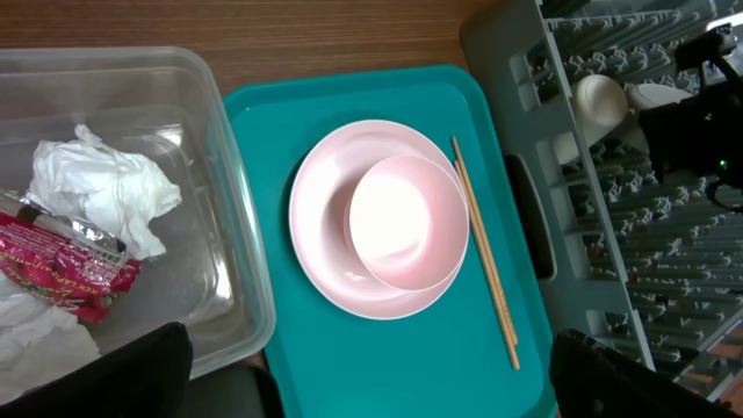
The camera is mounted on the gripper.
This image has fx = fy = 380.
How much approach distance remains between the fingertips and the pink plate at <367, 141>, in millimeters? About 285 millimeters.
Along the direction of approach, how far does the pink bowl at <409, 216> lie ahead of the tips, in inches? Close to 10.5 inches.
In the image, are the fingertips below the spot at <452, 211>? Yes.
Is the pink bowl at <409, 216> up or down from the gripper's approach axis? For pointing at the pink bowl at <409, 216>, the required vertical shift in the gripper's frame is down.
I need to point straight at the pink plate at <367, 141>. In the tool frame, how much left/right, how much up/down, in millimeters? Go 5 millimeters to the left and 28 millimeters down.
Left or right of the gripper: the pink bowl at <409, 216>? Hmm, right.
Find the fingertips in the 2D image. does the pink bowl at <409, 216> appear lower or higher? In the 2D image, the pink bowl at <409, 216> appears higher than the fingertips.
